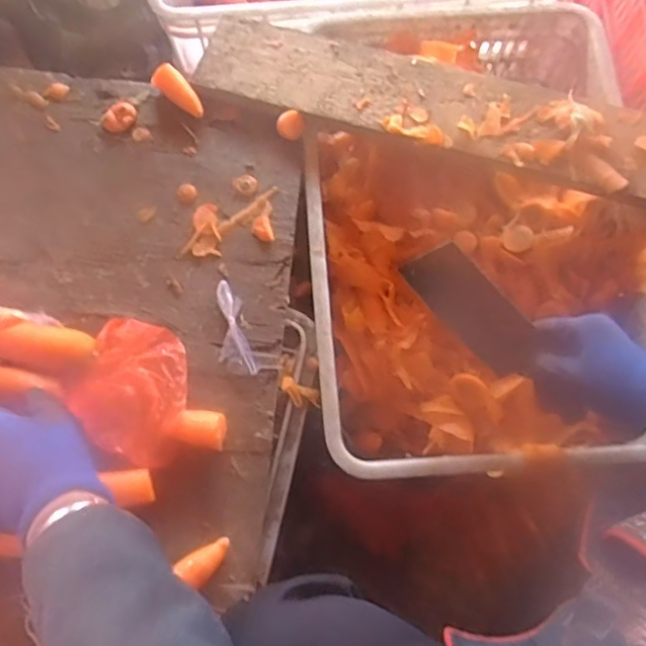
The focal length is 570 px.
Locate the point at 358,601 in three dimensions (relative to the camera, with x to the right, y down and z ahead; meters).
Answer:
(0.027, 0.214, 0.436)

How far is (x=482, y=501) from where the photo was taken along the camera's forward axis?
0.77 metres

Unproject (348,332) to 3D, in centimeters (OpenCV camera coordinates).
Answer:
(2.7, 1.0, 62.1)

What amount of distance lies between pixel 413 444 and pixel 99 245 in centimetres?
40.4

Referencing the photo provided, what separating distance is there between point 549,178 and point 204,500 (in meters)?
0.47

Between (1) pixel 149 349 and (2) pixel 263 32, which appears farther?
(2) pixel 263 32

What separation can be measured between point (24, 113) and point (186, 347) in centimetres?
31.5

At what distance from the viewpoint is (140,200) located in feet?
1.90

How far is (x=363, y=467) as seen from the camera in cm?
52.9

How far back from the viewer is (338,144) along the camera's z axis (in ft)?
2.19

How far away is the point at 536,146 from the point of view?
23.34 inches

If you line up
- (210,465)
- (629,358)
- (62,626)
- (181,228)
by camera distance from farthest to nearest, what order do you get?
(181,228), (210,465), (629,358), (62,626)

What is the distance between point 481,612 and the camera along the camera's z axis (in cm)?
75.4

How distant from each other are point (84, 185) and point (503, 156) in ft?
1.42

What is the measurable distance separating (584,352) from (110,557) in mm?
378

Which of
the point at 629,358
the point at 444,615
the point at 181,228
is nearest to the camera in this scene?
the point at 629,358

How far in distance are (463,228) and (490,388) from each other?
0.18 meters

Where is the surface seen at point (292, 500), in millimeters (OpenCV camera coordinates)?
(-40, 237, 757)

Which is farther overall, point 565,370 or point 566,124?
point 566,124

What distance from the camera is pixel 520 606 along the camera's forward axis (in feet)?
2.48

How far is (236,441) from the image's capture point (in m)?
0.52

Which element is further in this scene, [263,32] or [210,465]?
[263,32]

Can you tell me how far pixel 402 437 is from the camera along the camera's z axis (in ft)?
2.15
